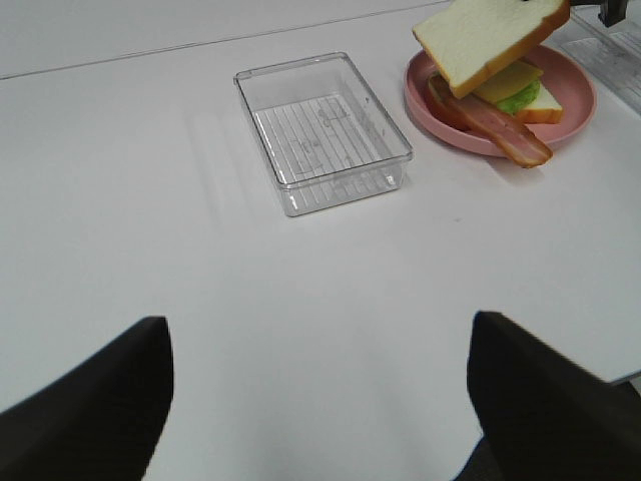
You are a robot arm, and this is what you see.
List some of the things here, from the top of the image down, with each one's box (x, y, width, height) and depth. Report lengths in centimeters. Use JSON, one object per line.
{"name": "pink plate", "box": [405, 45, 191, 111], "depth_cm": 58.2}
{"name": "yellow cheese slice", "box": [473, 60, 70, 44], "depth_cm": 55.0}
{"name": "bacon strip", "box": [430, 75, 123, 93], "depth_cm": 48.7}
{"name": "green lettuce", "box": [496, 79, 45, 36], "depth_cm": 53.8}

